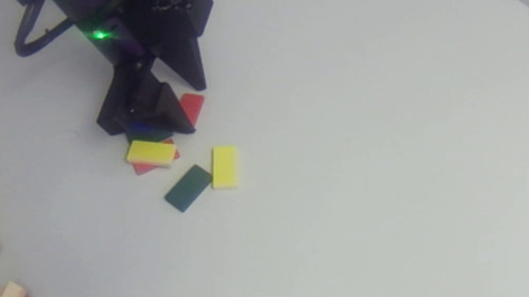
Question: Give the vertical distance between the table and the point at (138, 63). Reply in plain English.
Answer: It's 3.7 inches up.

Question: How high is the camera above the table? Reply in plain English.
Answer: It's 14.2 inches up.

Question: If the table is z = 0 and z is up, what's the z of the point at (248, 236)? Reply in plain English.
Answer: It's 0.0 inches up.

